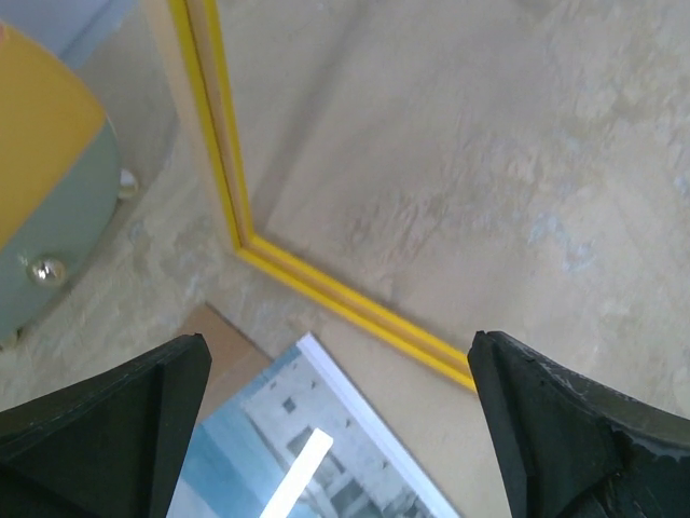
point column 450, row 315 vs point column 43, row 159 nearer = point column 43, row 159
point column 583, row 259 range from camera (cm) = 37
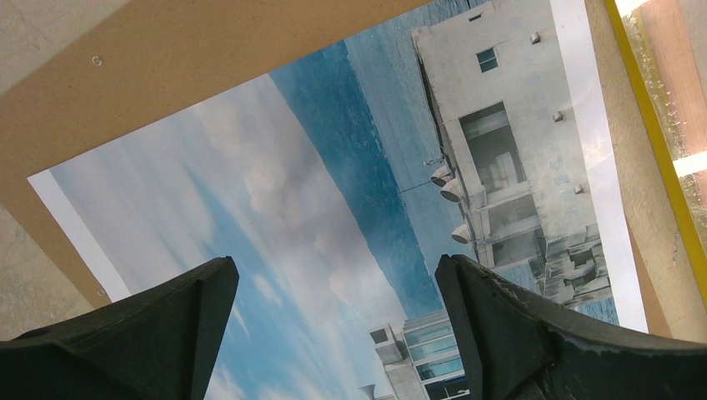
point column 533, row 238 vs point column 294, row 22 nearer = point column 294, row 22
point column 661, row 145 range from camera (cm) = 18
